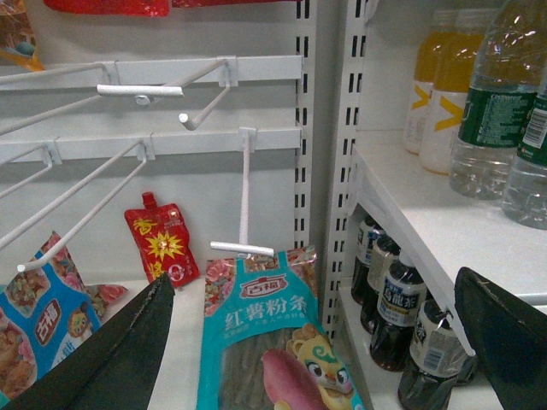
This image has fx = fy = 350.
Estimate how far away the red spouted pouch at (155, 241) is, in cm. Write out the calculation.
True size ≈ 8.6 cm
Edges: (138, 248), (187, 230)
Size in pixels = √((187 − 138)² + (248 − 230)²) = 52 px
Depth = focal length × true size ÷ size in pixels = 350 × 8.6 ÷ 52 = 57.9 cm
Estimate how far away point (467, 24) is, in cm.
36.5
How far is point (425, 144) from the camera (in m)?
0.439
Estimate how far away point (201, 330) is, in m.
0.520
